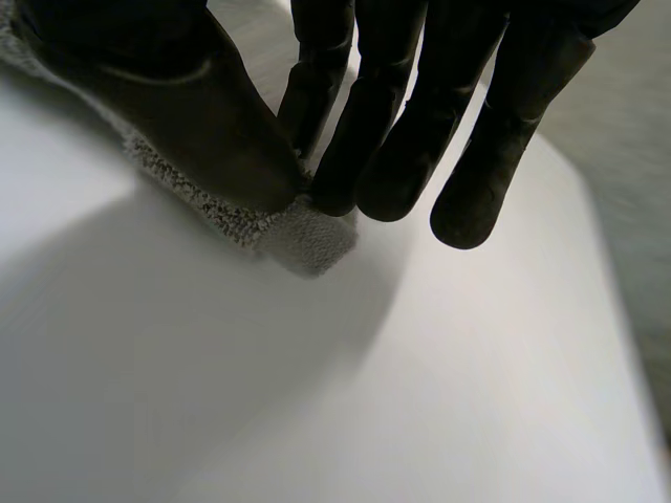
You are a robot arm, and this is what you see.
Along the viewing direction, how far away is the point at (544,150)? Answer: 53.5 centimetres
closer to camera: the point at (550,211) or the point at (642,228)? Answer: the point at (550,211)
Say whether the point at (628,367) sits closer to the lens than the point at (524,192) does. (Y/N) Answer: Y
